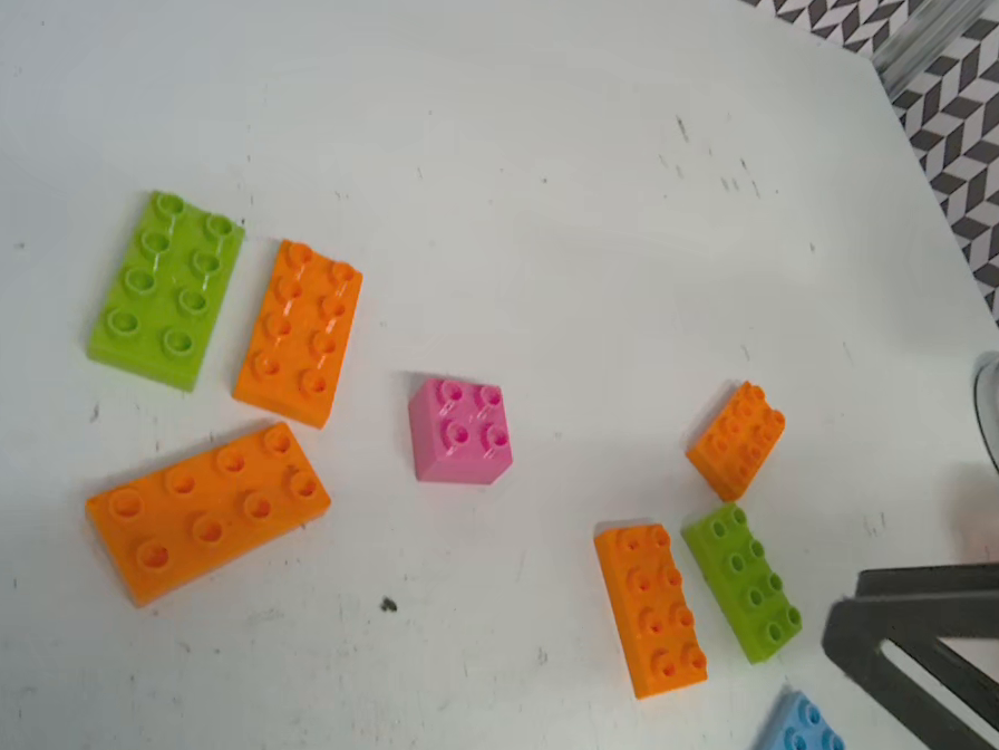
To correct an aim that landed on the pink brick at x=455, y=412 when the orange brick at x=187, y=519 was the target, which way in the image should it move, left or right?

left

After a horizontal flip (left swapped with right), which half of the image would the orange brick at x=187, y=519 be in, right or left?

right

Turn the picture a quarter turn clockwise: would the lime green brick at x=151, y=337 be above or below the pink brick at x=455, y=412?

above

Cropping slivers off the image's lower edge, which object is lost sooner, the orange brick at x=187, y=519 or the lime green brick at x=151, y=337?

the orange brick

